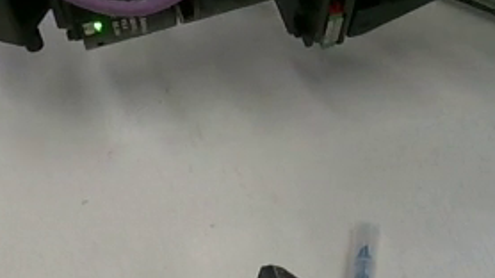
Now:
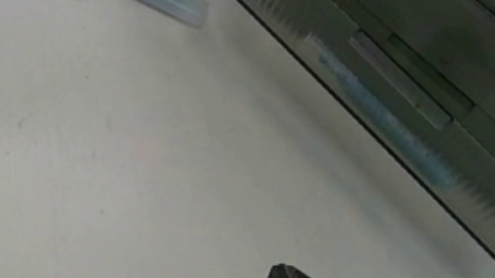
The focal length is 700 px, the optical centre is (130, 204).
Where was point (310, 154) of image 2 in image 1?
[432, 100]
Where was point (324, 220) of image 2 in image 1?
[467, 169]
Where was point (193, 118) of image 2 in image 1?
[289, 99]
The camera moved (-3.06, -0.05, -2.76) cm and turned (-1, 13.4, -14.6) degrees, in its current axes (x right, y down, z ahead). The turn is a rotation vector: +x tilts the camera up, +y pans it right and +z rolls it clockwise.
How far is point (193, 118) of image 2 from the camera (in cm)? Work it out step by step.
In image 1: (289, 99)
Lens distortion: small
Corrected for the turn = (289, 99) rotated by (1, -13.4, 14.6) degrees = (147, 112)
Parallax in x = 147 - 193 = -46 px
Pixels from centre = 147 - 130 = 17 px
Depth = (focal length * move right - pixels from centre * move ahead) / parallax = (700 * (-3.06) - 17 * (-2.76)) / (-46) = (-2142 - (-46.92)) / (-46) = -2095.08 / (-46) = 45.5 cm
